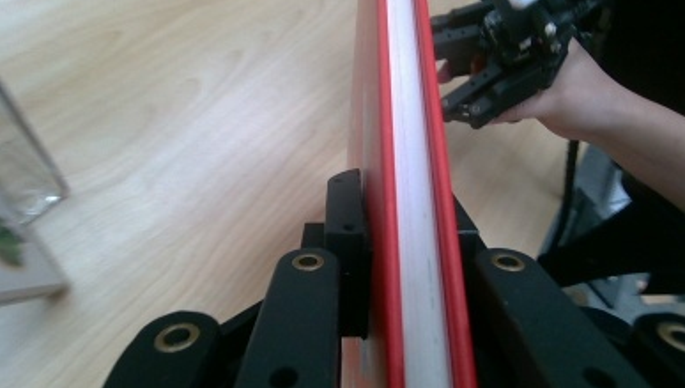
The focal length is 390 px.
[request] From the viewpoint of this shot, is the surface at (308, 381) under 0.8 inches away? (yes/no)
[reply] no
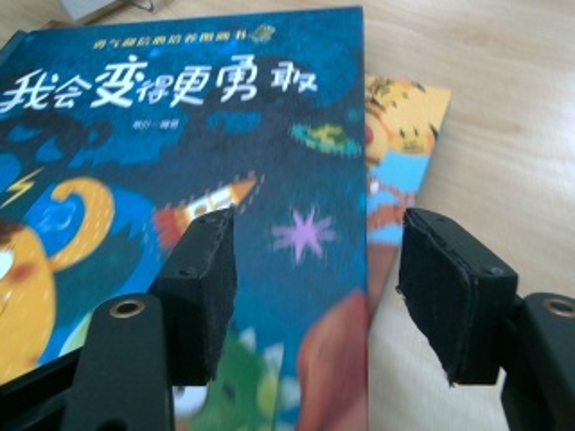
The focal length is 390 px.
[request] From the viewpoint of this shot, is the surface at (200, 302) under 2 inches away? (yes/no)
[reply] no
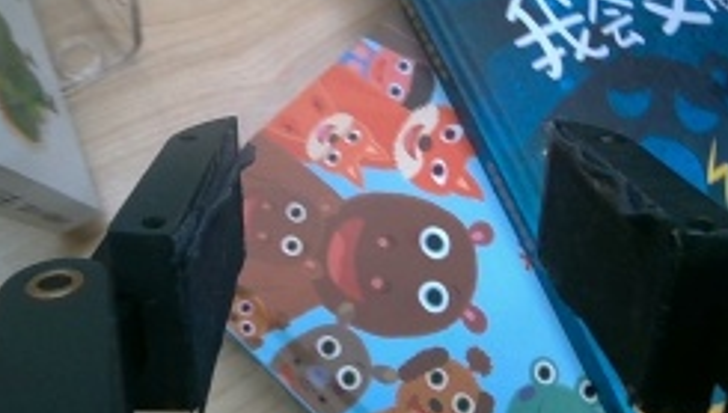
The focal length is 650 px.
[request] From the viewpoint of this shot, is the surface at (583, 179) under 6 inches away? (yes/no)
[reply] yes
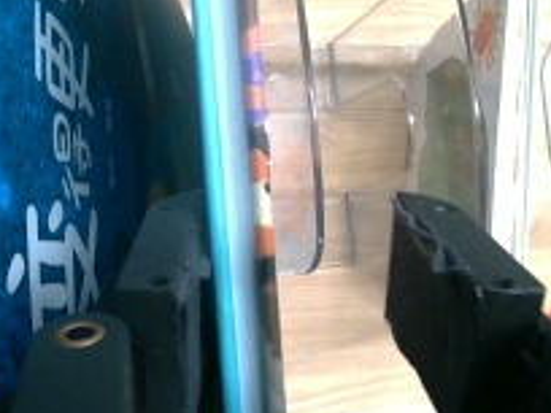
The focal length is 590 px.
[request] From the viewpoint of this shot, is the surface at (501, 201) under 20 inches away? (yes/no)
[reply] yes
